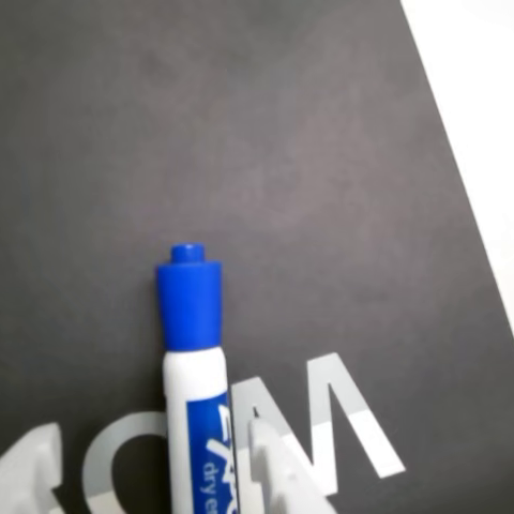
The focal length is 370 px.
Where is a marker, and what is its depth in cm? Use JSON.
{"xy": [190, 295], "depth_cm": 9.4}
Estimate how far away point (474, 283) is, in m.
0.114
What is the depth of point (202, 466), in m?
0.092
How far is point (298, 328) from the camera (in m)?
0.112
